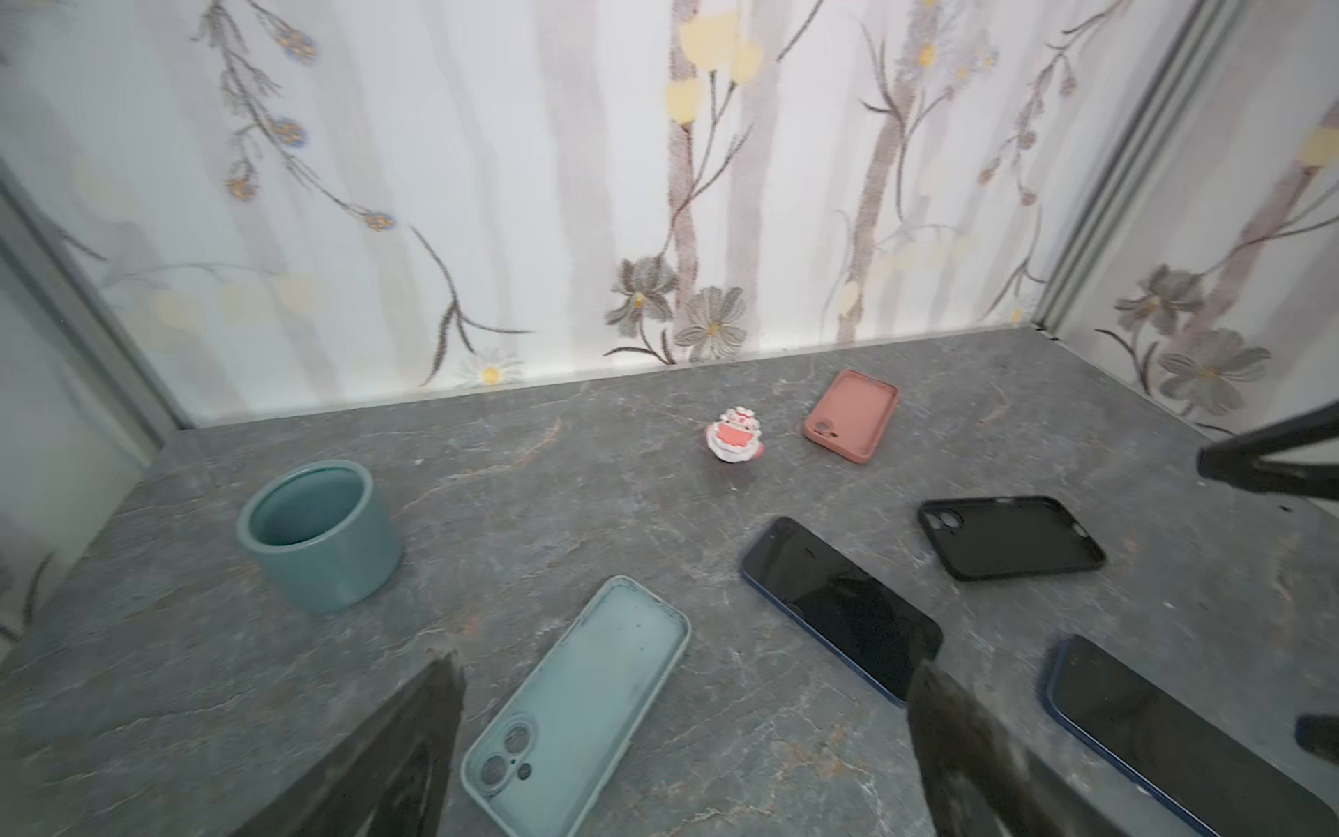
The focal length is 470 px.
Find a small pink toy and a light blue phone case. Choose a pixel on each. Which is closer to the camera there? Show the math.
Small pink toy: pixel (732, 434), depth ≈ 45.4 cm
Light blue phone case: pixel (555, 739), depth ≈ 28.7 cm
Compare the depths: 28.7 < 45.4
Answer: light blue phone case
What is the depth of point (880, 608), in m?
0.364
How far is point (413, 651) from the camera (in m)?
0.320
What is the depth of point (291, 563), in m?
0.293
